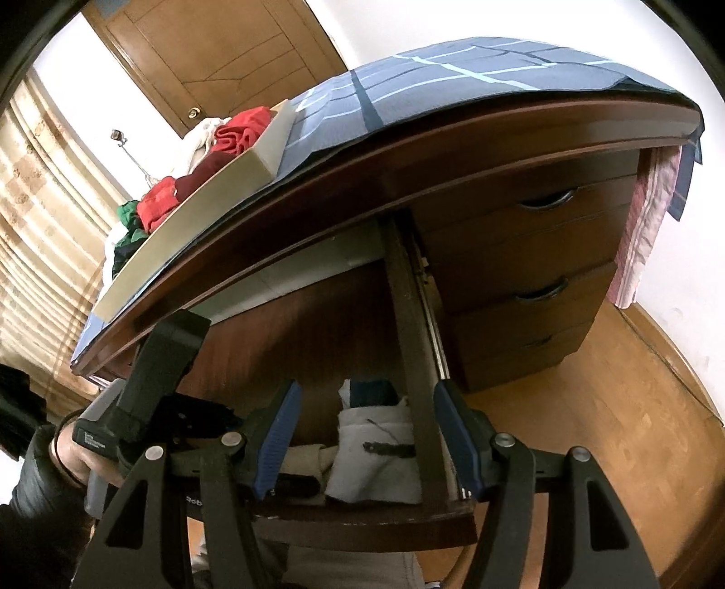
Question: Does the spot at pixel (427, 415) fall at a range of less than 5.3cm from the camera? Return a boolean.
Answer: false

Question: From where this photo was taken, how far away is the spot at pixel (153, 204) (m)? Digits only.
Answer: 0.224

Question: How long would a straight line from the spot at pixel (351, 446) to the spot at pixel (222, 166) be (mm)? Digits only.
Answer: 222

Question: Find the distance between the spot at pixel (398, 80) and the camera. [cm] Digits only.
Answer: 22.6

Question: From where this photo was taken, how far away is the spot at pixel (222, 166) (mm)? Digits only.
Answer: 171

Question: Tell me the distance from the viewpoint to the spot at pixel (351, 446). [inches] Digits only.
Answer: 6.6

